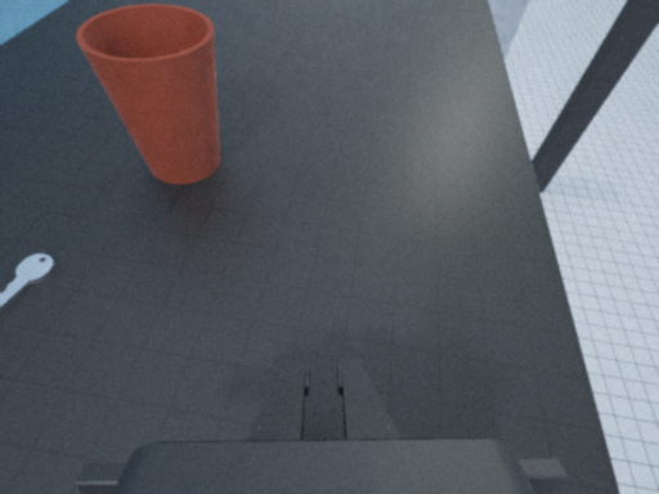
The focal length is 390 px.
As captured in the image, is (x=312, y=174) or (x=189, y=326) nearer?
(x=189, y=326)

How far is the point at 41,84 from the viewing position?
13.44 inches

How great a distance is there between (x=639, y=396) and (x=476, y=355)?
1.33 m

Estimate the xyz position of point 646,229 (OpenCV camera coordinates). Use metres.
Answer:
(1.316, -0.072, 1.600)

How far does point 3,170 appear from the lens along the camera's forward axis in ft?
0.89

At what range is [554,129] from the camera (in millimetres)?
1513

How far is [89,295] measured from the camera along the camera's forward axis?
0.709 ft

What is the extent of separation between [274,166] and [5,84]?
0.26m

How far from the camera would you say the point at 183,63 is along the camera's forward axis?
0.678 feet

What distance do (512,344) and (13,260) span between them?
0.956 feet

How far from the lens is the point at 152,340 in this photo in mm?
202

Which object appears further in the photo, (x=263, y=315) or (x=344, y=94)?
(x=344, y=94)

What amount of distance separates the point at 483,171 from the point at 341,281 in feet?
0.52

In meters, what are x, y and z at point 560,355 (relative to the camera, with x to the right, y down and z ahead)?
(0.126, 0.060, 0.211)

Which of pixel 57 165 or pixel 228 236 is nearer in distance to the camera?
pixel 228 236

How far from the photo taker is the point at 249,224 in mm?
256

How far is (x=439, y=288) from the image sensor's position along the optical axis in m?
0.23
